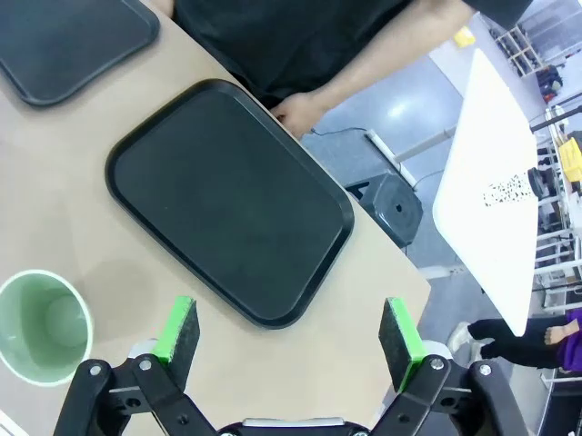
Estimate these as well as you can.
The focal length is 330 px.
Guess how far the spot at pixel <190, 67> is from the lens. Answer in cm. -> 47.3 cm
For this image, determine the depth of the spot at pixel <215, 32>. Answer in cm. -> 48.5 cm
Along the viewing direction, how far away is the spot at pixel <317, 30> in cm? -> 43.8 cm
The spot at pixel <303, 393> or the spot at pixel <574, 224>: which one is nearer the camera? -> the spot at pixel <303, 393>
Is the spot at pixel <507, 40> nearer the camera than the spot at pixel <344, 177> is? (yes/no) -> no
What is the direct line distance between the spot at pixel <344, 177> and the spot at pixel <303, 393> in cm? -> 137.7 cm
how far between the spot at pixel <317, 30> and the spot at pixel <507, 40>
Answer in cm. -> 586.2 cm
